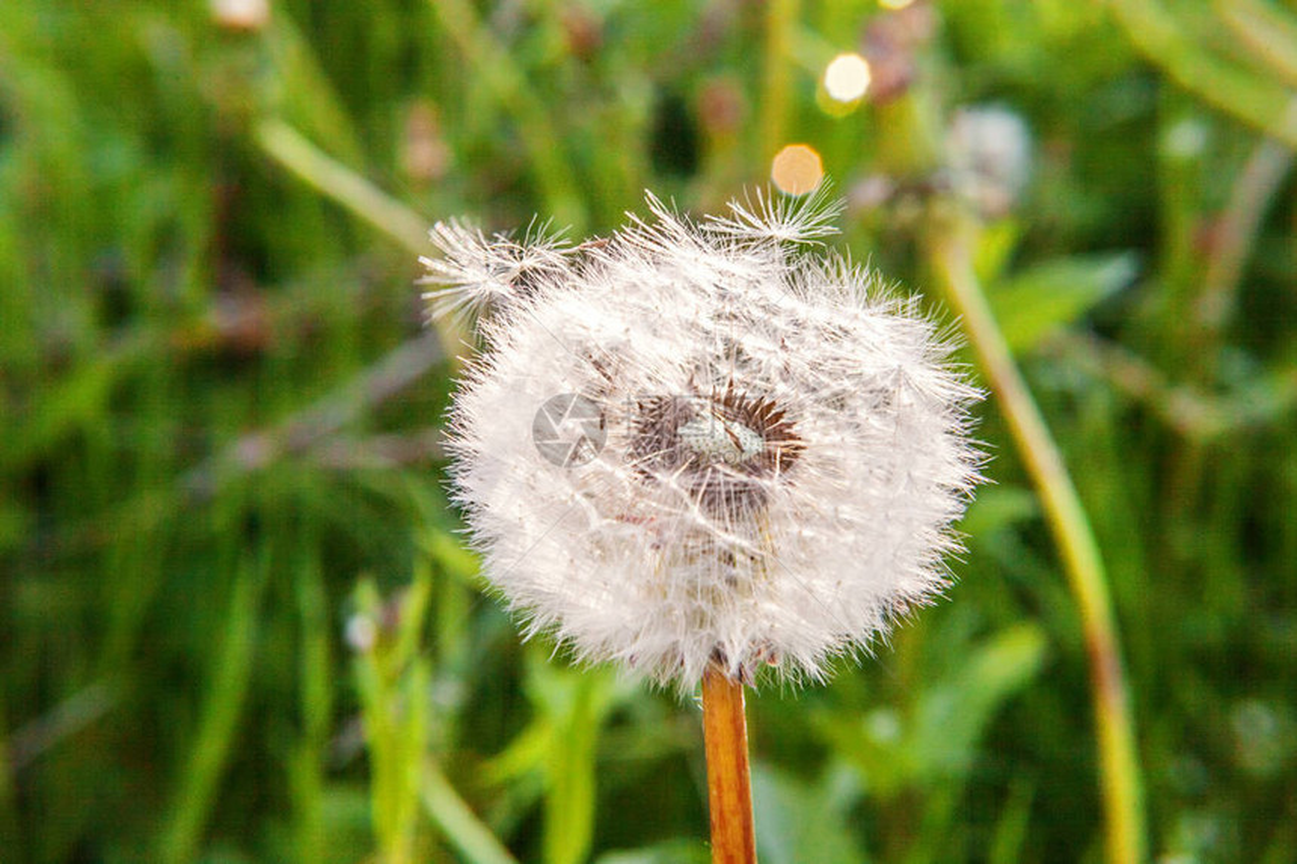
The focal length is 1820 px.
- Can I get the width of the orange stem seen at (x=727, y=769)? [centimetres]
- 0.3 cm
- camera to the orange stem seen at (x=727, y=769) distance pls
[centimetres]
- 14.9 cm
